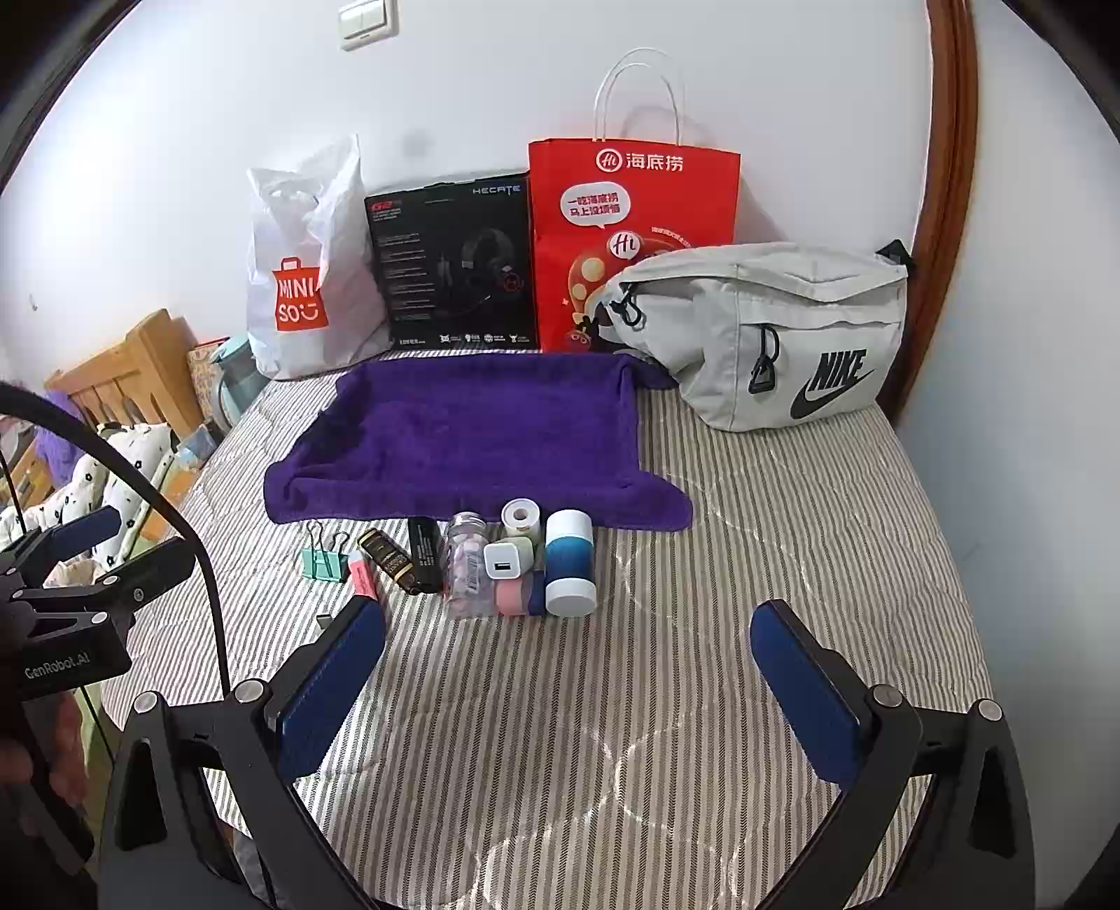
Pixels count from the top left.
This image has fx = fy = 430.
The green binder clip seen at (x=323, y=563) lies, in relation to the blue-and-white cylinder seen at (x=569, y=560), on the left side of it in the image.
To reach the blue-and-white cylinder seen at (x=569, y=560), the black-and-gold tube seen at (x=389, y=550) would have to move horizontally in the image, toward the right.
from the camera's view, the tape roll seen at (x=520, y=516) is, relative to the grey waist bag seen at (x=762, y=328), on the left.
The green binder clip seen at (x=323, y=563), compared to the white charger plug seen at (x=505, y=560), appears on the left side in the image.
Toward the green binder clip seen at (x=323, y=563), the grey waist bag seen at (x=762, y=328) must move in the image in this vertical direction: down.
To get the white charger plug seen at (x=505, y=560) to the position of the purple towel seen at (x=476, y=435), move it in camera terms 0.049 metres left, 0.102 metres up and 0.132 metres forward.
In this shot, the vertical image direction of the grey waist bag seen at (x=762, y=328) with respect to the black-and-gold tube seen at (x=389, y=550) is up.
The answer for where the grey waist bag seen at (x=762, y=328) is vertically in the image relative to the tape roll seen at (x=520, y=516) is up.
